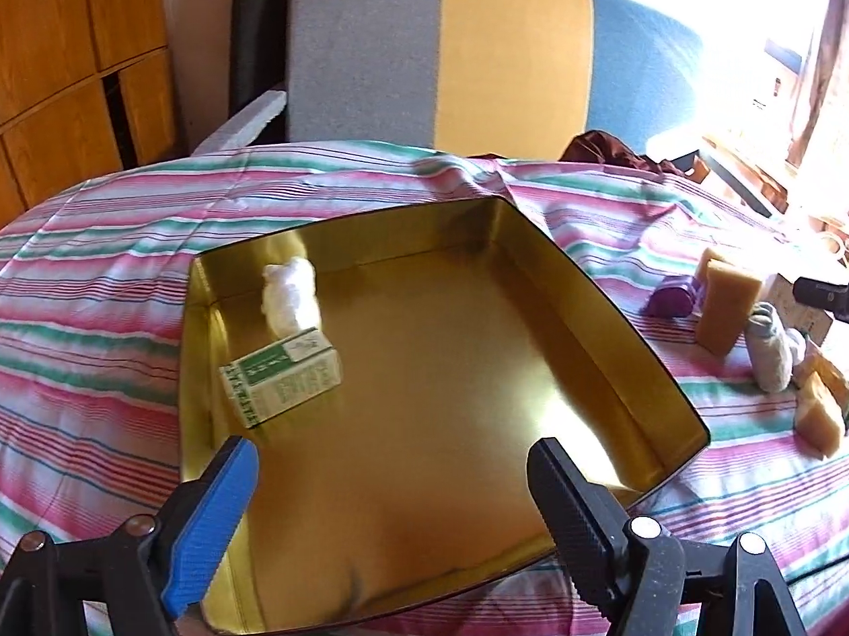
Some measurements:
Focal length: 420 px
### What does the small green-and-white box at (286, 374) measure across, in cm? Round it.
4 cm.

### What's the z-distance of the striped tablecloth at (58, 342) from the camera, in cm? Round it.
30 cm.

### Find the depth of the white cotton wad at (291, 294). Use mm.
289 mm.

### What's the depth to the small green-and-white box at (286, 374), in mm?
242 mm.

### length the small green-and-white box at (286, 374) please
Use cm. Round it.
7 cm.

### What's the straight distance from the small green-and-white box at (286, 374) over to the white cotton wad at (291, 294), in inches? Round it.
3 in.

